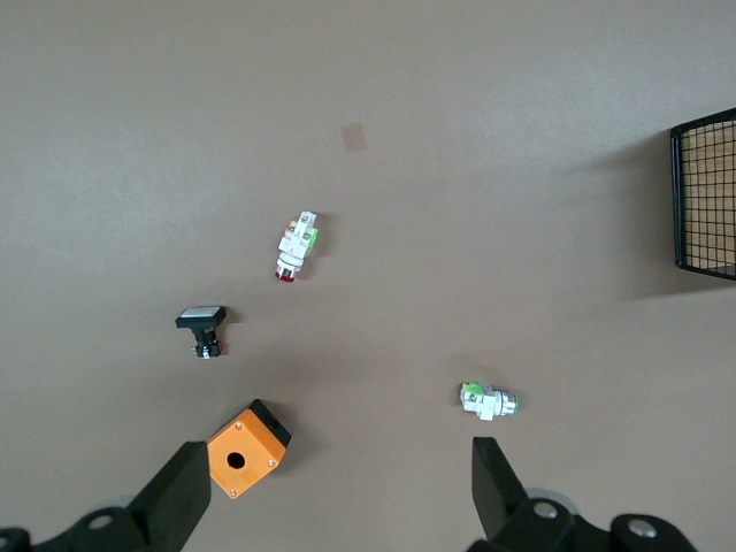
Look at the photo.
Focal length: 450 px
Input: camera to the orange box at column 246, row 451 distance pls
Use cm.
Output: The orange box at column 246, row 451 is at a depth of 51.5 centimeters.
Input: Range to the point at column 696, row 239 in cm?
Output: Relative to the camera, the point at column 696, row 239 sits at a depth of 48.8 centimeters.
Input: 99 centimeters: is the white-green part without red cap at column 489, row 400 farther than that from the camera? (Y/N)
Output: N
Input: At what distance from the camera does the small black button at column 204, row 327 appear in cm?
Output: The camera sees the small black button at column 204, row 327 at a depth of 52.4 centimeters.
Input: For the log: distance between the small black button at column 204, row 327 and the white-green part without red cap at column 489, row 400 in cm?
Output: A string stretched from the small black button at column 204, row 327 to the white-green part without red cap at column 489, row 400 would measure 34.3 centimeters.
